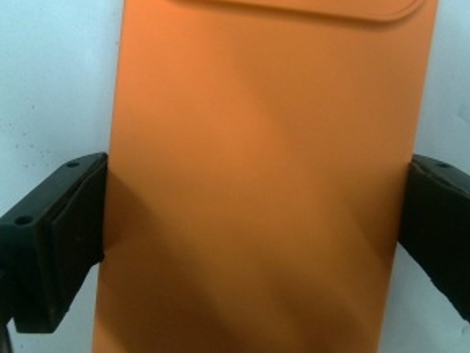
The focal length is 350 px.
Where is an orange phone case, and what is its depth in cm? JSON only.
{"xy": [274, 54], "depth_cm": 7.6}
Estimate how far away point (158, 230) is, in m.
0.08
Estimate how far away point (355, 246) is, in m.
0.08
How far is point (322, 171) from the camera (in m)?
0.08
